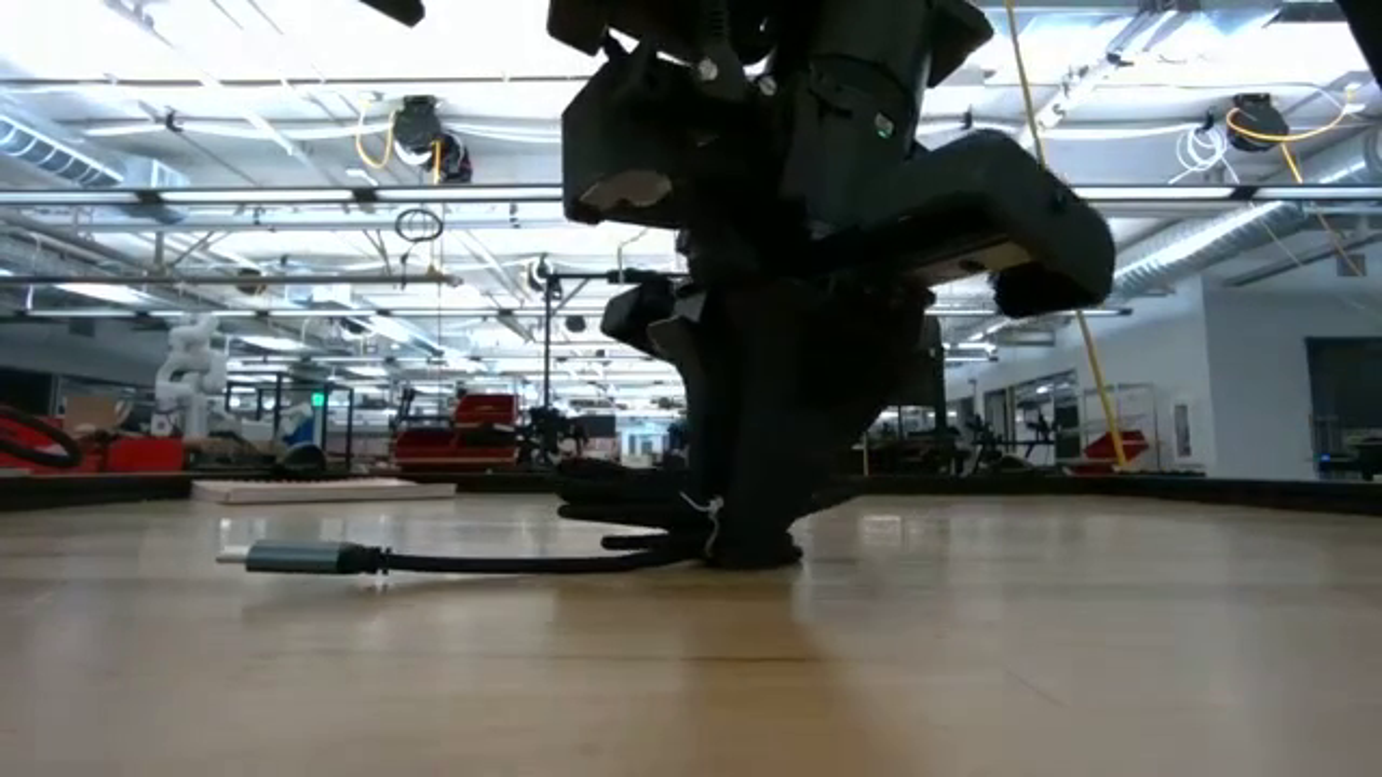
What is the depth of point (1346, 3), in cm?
35.8
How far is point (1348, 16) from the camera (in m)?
0.360
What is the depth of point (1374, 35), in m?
0.356
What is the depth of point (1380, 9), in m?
0.349
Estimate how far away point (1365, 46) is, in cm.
36.1
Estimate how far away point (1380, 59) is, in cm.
35.9
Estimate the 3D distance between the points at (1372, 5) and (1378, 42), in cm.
1.9
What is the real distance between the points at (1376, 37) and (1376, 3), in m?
0.017
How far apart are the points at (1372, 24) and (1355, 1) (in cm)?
1.5
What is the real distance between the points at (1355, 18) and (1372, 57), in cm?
2.2
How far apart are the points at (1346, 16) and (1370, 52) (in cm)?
2.2
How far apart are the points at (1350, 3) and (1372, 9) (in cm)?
1.0
